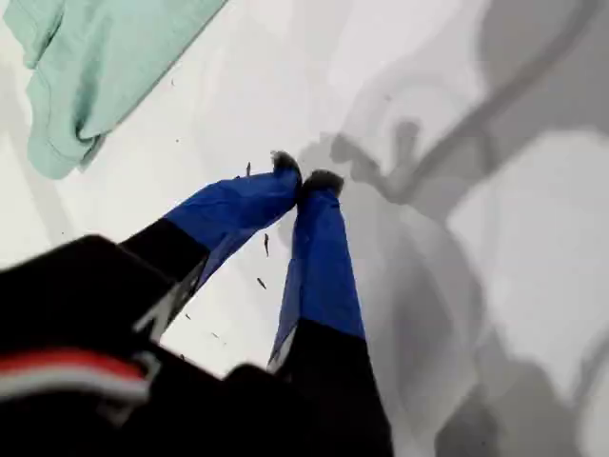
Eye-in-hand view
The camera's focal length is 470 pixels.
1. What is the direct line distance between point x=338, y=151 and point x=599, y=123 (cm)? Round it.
9
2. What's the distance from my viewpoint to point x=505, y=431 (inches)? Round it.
6
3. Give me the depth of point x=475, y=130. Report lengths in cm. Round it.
16
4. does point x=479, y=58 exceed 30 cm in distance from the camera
no
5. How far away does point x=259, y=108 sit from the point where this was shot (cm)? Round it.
21
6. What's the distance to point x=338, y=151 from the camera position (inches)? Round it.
7
